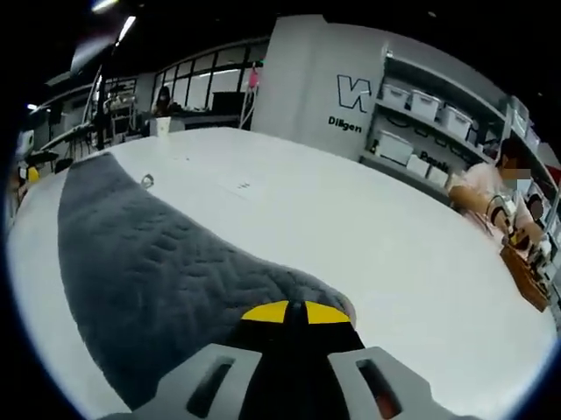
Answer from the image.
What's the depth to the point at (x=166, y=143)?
Approx. 0.530 m.
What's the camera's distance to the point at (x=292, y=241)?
Approx. 0.221 m.
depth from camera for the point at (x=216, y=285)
Approx. 0.132 m.
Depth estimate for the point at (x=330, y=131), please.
Approx. 2.301 m.
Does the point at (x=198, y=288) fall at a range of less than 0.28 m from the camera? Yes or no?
Yes.
